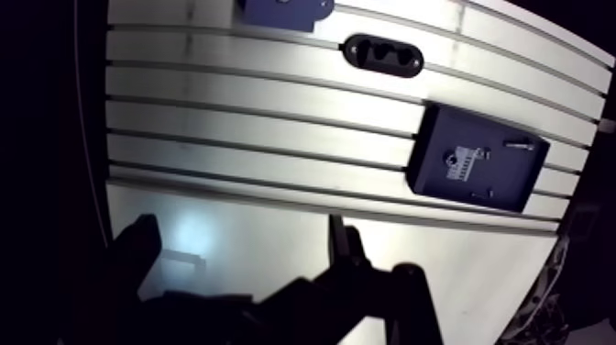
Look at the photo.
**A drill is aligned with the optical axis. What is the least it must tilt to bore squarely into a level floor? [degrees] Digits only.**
22

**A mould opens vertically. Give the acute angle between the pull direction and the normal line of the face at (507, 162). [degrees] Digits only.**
2

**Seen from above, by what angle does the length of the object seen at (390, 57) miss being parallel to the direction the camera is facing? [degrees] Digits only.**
77

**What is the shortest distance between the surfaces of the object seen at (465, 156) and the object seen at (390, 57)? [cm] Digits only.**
4.8

